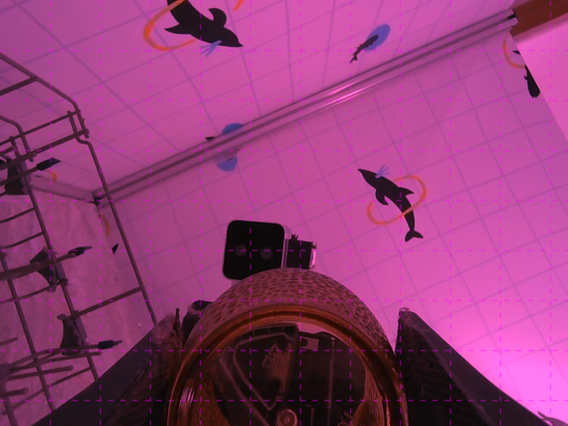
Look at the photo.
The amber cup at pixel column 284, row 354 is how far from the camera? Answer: 8.3 centimetres
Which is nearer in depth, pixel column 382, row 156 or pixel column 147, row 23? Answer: Pixel column 147, row 23
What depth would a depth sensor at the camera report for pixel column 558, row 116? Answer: 76.0 centimetres
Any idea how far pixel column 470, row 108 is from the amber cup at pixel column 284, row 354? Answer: 80.4 centimetres
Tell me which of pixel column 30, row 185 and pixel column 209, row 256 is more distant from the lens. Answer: Pixel column 209, row 256
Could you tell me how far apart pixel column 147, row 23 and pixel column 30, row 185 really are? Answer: 22.1 centimetres
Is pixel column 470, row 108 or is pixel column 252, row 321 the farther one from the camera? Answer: Pixel column 470, row 108
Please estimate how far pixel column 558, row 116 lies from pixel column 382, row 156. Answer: 41.1 centimetres
